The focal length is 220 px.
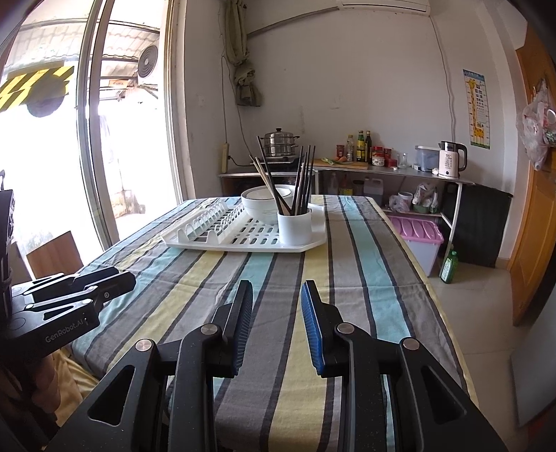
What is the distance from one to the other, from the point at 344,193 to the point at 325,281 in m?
1.427

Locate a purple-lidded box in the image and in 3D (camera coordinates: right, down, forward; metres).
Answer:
[417, 232], at (0.947, 0.037, 1.274)

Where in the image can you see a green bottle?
(449, 265)

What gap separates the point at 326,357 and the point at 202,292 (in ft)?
0.949

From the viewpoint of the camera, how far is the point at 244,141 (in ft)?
6.011

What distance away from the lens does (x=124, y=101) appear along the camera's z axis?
7.492 ft

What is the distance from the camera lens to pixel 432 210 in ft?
4.554

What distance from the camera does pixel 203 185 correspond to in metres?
1.484

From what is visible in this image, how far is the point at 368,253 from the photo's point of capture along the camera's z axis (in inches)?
15.53

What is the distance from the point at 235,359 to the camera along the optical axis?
6.9cm

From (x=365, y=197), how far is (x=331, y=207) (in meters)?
0.178

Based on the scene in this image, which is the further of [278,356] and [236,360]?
[278,356]

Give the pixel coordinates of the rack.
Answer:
(223, 247)

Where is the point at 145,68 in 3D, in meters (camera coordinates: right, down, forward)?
(-1.454, -1.767, 1.623)

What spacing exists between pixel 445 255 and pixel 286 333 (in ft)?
4.995

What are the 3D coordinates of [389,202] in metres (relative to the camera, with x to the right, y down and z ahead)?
(0.866, -0.190, 1.542)

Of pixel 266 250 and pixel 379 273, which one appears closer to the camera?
pixel 379 273

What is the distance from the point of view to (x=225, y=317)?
89 mm

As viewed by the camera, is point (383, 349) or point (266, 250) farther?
point (266, 250)

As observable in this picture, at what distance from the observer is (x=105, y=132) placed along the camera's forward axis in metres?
1.921
